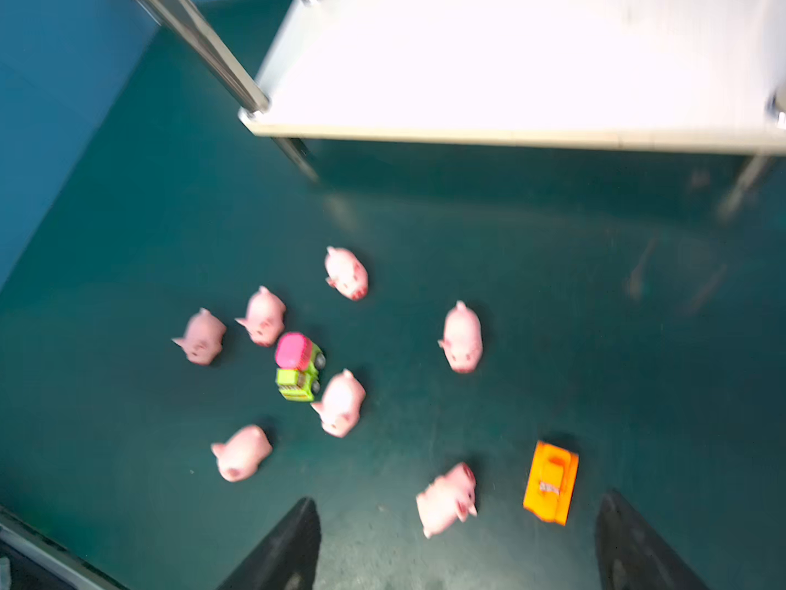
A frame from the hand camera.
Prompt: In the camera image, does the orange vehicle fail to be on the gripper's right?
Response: no

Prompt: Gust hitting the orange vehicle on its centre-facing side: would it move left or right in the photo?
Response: right

